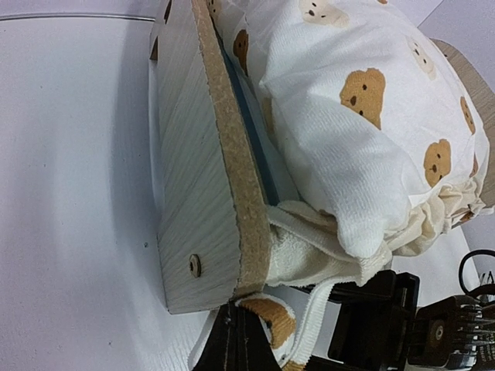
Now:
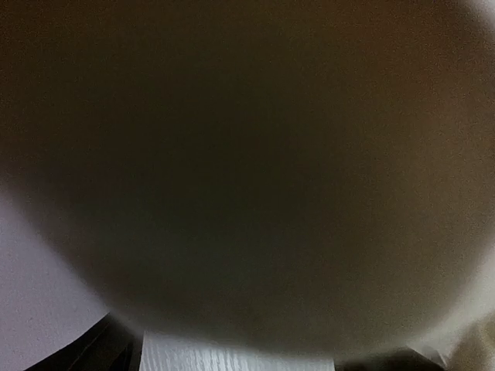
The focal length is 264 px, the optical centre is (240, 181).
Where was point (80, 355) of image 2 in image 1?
on the gripper
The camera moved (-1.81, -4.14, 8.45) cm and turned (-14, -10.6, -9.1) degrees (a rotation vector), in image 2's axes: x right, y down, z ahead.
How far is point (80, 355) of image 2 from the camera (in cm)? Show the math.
Same point in image 1: it moves with the camera, so can't triangulate
Depth ≈ 5.4 cm
